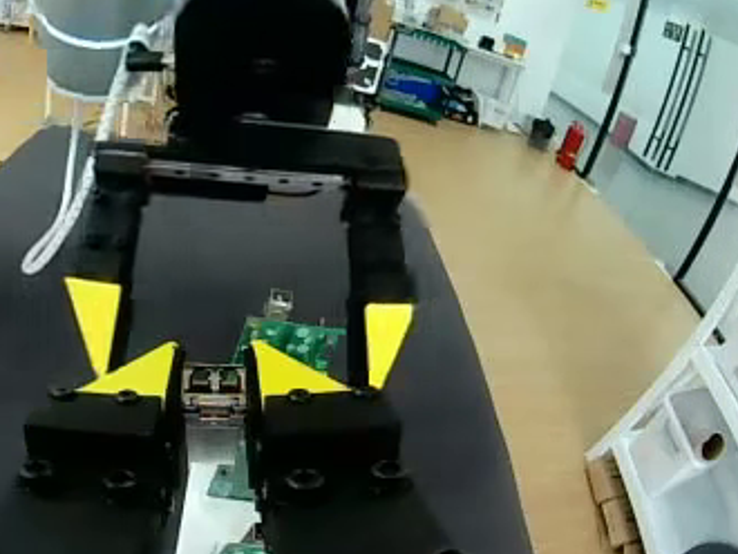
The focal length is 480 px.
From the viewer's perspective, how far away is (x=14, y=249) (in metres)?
0.426

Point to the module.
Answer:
(209, 392)

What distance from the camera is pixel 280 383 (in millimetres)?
108

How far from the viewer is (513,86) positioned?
456.1 centimetres

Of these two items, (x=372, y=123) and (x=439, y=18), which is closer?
(x=372, y=123)

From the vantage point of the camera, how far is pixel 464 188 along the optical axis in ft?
10.050

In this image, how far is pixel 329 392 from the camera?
0.347ft

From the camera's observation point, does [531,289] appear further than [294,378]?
Yes

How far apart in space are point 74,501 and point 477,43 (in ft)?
16.097

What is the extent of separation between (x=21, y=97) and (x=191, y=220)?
2.616 meters

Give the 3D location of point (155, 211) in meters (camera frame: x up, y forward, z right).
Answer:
(0.084, 0.582, -0.284)

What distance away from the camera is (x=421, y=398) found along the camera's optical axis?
0.501m

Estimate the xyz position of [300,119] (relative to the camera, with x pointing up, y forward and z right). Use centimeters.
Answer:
(6.7, 19.3, -2.8)

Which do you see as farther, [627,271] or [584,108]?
[584,108]

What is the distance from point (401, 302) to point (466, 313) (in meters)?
1.883

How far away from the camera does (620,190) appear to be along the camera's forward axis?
388.6cm

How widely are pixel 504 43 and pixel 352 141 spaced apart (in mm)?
4915

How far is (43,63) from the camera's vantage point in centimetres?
260.2
